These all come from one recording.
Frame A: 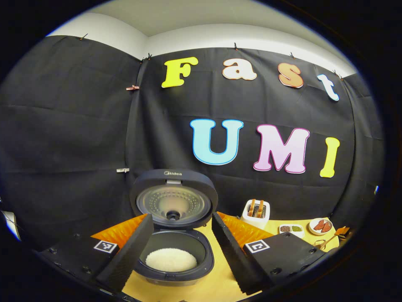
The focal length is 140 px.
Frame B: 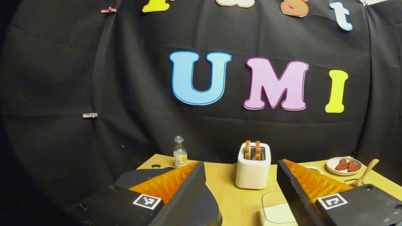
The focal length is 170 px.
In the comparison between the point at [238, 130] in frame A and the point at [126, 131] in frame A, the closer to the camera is the point at [238, 130] in frame A.
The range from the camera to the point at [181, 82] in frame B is 33.8 in.
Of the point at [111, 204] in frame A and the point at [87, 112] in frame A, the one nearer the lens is the point at [87, 112] in frame A.
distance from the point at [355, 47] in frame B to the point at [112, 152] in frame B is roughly 69.3 in
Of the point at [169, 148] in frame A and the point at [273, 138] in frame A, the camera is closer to the point at [273, 138] in frame A.
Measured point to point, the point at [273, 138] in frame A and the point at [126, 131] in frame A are 40.2 in apart.
